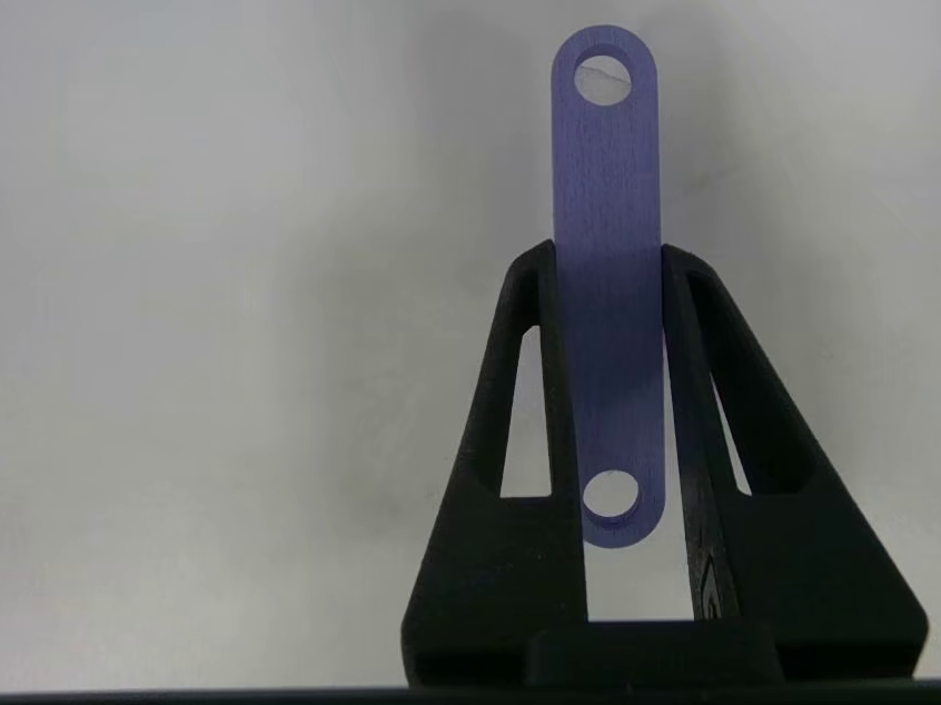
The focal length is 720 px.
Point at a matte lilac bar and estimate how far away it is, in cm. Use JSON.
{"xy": [603, 136], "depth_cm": 11.9}
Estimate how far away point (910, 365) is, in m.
0.147
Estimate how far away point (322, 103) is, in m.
0.151
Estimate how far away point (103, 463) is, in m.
0.151
